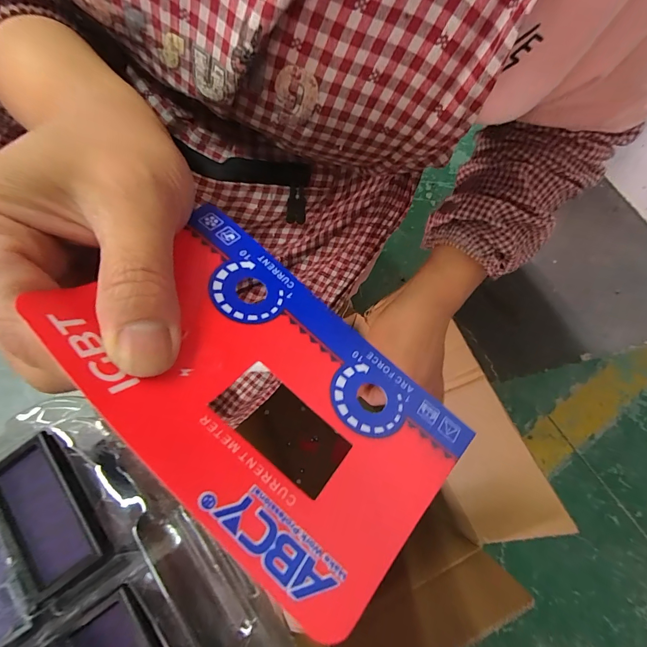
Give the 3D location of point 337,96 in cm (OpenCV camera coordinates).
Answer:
(0.6, -10.5, 16.9)

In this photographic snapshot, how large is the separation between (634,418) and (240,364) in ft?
4.209

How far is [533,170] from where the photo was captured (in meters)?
0.287

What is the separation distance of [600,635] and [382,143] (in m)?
1.278

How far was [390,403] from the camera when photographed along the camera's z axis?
0.128 meters

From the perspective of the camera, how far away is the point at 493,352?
74.2 centimetres

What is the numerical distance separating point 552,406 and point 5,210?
1.154 metres

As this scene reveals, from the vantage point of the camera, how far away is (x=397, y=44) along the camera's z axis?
152mm

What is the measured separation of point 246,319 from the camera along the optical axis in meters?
0.129

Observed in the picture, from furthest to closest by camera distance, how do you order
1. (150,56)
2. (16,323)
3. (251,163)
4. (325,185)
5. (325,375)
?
(325,185) → (251,163) → (150,56) → (325,375) → (16,323)

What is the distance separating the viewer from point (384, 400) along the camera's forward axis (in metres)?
0.128

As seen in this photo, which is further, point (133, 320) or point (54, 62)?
point (54, 62)

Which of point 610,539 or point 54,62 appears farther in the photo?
point 610,539

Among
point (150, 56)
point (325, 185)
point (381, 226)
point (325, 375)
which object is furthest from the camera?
point (381, 226)

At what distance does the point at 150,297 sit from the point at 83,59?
132 millimetres

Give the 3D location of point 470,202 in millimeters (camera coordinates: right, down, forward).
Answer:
(120, -98, 295)

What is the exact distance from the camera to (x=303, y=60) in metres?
0.161

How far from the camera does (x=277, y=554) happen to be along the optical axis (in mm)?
85

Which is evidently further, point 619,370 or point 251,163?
point 619,370

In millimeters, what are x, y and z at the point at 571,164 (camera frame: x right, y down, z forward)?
(196, -124, 286)

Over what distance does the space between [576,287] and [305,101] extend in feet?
1.657

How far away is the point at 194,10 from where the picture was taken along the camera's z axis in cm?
15.6

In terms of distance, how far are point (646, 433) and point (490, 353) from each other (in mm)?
648
